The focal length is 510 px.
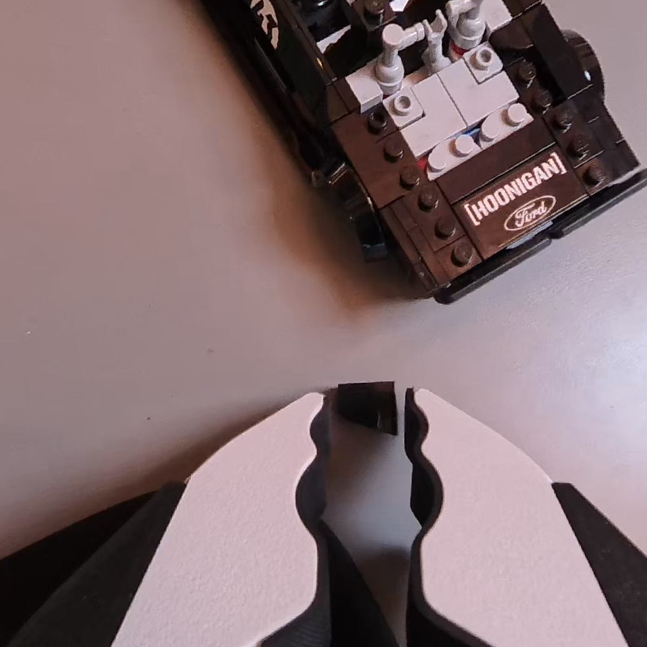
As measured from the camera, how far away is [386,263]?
0.16 m

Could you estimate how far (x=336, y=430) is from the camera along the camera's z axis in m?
0.15

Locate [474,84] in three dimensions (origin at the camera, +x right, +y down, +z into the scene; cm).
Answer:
(4.0, -5.9, 14.4)

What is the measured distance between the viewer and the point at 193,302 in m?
0.16

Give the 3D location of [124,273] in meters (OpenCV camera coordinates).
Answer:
(-0.058, -0.012, 0.162)

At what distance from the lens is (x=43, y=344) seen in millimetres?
158

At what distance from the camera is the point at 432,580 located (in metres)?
0.07

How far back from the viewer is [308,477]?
9.5cm

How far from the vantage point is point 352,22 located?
14.6cm

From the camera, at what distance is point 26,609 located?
123 mm

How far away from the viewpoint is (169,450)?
0.15 meters

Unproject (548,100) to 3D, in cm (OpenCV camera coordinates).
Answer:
(5.9, -5.5, 14.1)
